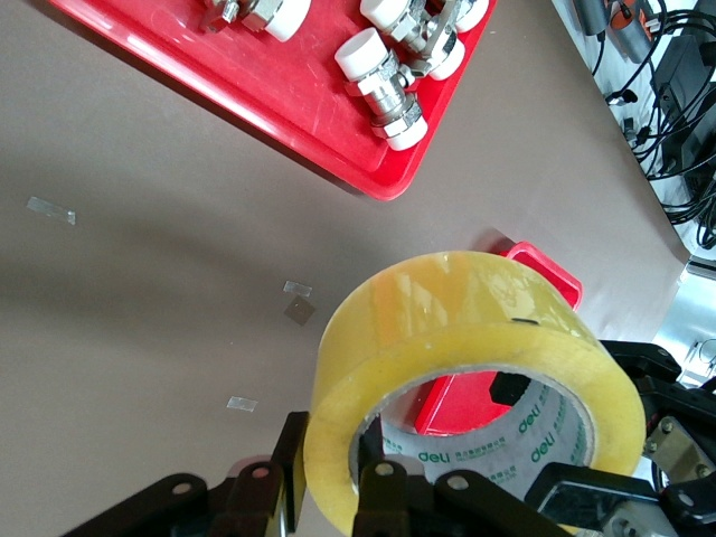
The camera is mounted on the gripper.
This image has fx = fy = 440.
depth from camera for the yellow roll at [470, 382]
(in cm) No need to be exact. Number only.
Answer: 66
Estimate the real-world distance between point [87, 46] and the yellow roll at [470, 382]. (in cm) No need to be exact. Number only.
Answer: 60
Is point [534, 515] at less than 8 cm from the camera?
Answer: No
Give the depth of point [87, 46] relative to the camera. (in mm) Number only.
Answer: 283
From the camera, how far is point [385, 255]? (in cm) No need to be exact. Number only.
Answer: 49
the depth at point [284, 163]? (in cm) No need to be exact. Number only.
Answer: 39
